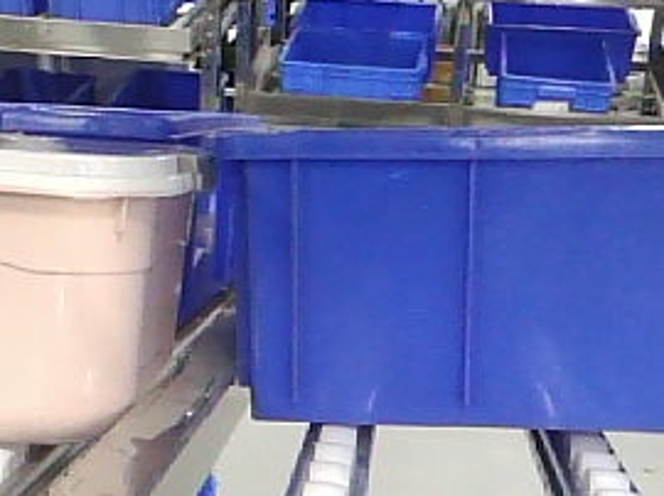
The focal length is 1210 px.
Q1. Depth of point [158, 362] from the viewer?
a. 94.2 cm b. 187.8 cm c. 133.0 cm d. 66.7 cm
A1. d

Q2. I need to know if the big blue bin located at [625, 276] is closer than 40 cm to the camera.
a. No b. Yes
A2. a

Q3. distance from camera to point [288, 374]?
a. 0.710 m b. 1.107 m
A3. a

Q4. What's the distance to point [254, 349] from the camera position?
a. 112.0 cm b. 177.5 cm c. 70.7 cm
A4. c

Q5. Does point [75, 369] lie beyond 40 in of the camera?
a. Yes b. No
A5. b

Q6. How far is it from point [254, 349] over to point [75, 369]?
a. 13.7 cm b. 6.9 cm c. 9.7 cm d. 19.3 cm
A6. a

